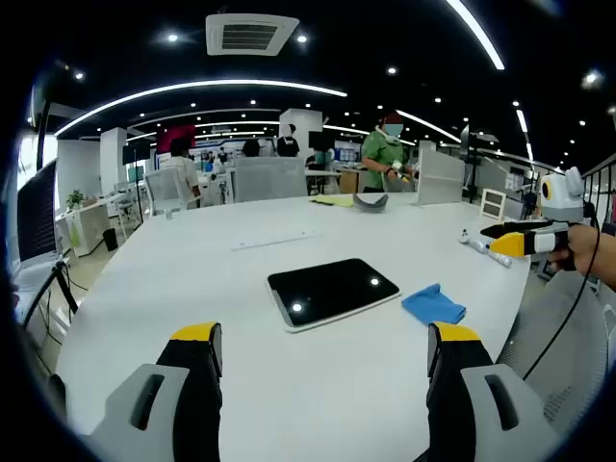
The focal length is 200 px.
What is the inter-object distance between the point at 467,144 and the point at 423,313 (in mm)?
2006

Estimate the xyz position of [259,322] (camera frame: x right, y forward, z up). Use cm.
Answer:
(-9.6, 29.1, -13.8)

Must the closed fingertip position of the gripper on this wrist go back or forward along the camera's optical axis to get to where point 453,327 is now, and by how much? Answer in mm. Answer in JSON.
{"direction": "back", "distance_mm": 40}

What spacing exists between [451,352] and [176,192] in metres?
2.003

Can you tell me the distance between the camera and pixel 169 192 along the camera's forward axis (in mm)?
1437

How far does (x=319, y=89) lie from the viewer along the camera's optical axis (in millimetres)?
3875

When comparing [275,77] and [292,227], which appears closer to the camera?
[292,227]

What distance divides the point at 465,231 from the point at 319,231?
53.7 centimetres

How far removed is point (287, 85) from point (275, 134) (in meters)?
2.870

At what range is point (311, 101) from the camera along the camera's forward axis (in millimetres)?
5127

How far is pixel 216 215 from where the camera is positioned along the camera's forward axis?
84.0cm

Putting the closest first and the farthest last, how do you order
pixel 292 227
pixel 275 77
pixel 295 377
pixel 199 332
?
pixel 199 332 < pixel 295 377 < pixel 292 227 < pixel 275 77

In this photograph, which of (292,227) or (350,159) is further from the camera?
(350,159)

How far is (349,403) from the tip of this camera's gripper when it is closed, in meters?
0.152

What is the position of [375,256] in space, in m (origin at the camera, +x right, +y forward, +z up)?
(0.146, 0.522, -0.055)

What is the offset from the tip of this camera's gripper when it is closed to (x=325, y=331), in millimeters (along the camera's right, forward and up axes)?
(11, 160, -94)

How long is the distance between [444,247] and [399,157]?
137.3 centimetres

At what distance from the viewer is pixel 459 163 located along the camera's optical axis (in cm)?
130.0

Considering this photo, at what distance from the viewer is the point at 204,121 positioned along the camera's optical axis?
17.083 ft

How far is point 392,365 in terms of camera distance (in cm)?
22.0

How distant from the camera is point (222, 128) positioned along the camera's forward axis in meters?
5.625

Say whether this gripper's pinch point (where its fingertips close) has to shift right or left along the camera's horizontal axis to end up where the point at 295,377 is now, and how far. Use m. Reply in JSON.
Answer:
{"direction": "left", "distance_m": 0.029}

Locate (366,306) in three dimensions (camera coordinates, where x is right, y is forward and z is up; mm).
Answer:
(80, 333, -123)

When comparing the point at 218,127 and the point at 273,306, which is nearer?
the point at 273,306

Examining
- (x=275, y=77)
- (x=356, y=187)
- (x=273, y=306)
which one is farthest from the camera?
(x=356, y=187)

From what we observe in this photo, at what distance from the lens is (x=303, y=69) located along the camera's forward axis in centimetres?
315.3

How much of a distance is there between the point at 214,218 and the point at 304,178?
2.245ft
